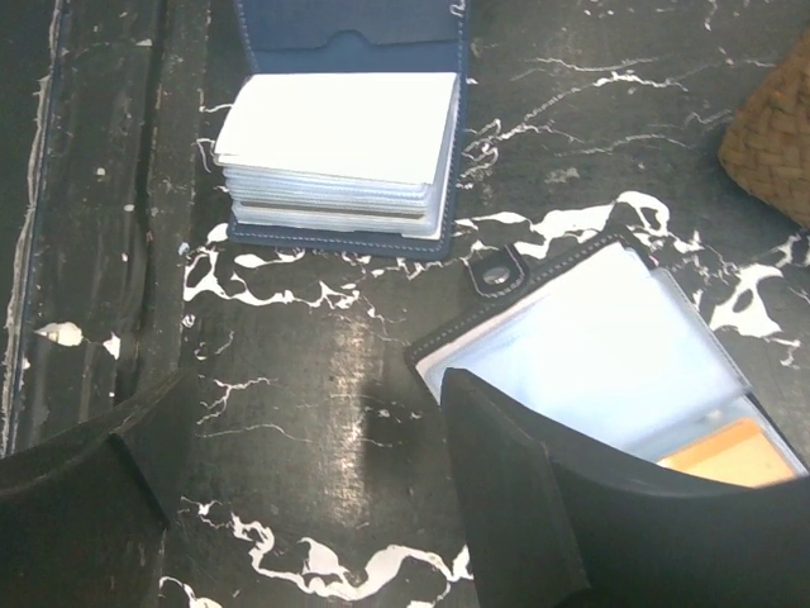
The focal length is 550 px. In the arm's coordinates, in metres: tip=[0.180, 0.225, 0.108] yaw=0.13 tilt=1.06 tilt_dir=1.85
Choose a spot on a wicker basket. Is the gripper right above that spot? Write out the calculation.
Wicker basket: pixel (792, 138)
Going straight down, the gripper lands at: (377, 388)
Offset right in the picture ≈ 0.142 m
Offset up in the picture ≈ 0.073 m
Picture right, in the arm's axes = (cos(yaw), sin(yaw)) = (cos(0.13), sin(0.13)) = (0.992, 0.130)
Picture up, in the arm's axes = (-sin(yaw), cos(yaw)) = (-0.130, 0.992)
Move = offset right * picture right + offset up * picture up = 0.142 * (0.992, 0.130) + 0.073 * (-0.130, 0.992) = (0.131, 0.091) m
Target = tip + move = (0.180, 0.225) + (0.131, 0.091) = (0.311, 0.316) m
Length of the move = sqrt(0.131^2 + 0.091^2) = 0.160 m
Lined up (within 0.02 m)? 0.160 >= 0.02, so no
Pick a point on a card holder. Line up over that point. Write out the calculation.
Card holder: pixel (308, 37)
Going straight down, the gripper lands at: (377, 388)
Offset right in the picture ≈ -0.028 m
Offset up in the picture ≈ 0.170 m
Picture right, in the arm's axes = (cos(yaw), sin(yaw)) = (cos(0.13), sin(0.13)) = (0.992, 0.130)
Picture up, in the arm's axes = (-sin(yaw), cos(yaw)) = (-0.130, 0.992)
Move = offset right * picture right + offset up * picture up = -0.028 * (0.992, 0.130) + 0.170 * (-0.130, 0.992) = (-0.050, 0.165) m
Target = tip + move = (0.180, 0.225) + (-0.050, 0.165) = (0.130, 0.390) m
Length of the move = sqrt((-0.050)^2 + 0.165^2) = 0.172 m
Lined up already (within 0.02 m)? 0.172 >= 0.02, so no
